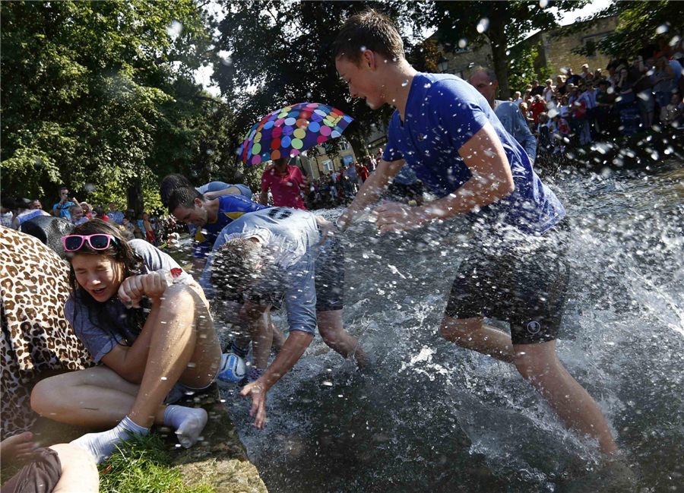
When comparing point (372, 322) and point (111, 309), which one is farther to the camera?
point (372, 322)

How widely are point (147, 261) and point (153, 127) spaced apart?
741 inches

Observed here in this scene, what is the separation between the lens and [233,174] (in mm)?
43500

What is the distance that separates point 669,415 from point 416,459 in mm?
1241

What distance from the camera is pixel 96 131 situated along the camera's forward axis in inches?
744

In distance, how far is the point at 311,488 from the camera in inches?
99.5

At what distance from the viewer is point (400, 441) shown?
281cm

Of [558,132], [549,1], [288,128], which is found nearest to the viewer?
[288,128]

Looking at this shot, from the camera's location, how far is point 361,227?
12.5 feet

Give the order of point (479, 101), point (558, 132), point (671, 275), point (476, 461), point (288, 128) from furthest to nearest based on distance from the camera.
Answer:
point (558, 132), point (288, 128), point (671, 275), point (476, 461), point (479, 101)

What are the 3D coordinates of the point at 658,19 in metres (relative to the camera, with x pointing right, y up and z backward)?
(9.03, 6.48, -15.34)

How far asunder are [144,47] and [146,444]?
22.0 meters

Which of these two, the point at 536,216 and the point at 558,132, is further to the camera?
the point at 558,132

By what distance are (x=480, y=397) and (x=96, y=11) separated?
65.6ft

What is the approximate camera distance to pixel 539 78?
118 feet

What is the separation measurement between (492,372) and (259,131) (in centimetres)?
448

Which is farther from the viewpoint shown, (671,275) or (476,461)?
(671,275)

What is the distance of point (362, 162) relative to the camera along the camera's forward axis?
22594 millimetres

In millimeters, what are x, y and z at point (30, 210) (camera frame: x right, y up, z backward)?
(-6408, 734, -11047)

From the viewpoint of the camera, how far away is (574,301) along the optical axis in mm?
4102

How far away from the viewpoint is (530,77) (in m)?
31.4

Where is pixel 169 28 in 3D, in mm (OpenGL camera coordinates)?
(-7319, 9233, -22766)

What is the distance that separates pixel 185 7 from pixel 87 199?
358 inches
